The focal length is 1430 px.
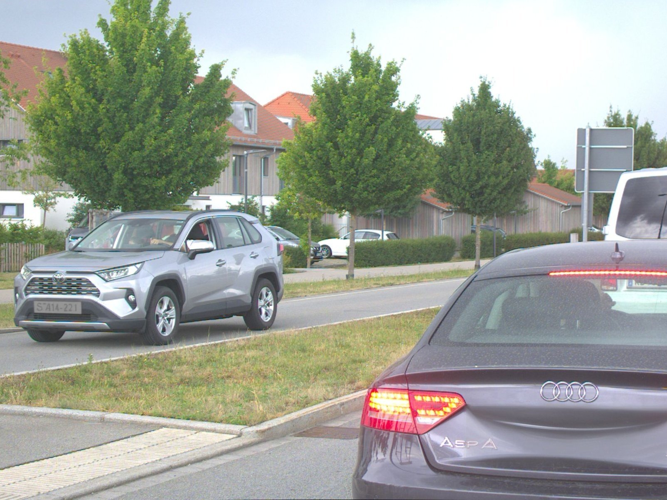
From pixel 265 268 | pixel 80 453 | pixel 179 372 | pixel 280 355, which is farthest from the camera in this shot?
pixel 265 268

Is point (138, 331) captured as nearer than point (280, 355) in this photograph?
No

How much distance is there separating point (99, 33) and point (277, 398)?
2072 centimetres

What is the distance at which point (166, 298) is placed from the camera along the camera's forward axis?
16.9 metres

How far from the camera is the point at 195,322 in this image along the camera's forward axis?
17667mm

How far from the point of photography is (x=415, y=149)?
42.2 meters

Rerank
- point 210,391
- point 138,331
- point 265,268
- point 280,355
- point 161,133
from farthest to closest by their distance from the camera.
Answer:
point 161,133 → point 265,268 → point 138,331 → point 280,355 → point 210,391

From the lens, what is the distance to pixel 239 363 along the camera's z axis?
13.8 meters

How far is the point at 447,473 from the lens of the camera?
15.6 feet

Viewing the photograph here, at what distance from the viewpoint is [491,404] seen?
15.6ft

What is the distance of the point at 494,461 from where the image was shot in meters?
4.64

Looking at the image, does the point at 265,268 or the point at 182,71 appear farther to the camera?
the point at 182,71

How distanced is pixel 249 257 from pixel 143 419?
28.3 feet

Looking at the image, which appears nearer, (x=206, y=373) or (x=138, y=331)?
(x=206, y=373)

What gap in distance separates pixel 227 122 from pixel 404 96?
1135 cm

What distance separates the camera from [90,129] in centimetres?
3006

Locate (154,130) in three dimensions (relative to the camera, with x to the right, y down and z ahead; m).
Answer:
(-3.72, -2.47, 29.63)

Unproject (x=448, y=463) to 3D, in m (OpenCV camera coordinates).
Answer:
(0.38, 0.70, 4.72)

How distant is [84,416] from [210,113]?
2063 cm

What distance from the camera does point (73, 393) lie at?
11963mm

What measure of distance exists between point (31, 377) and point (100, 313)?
3859mm

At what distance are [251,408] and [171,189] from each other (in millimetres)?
20533

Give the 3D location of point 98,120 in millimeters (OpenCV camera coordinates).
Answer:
(-4917, -2698, 29834)
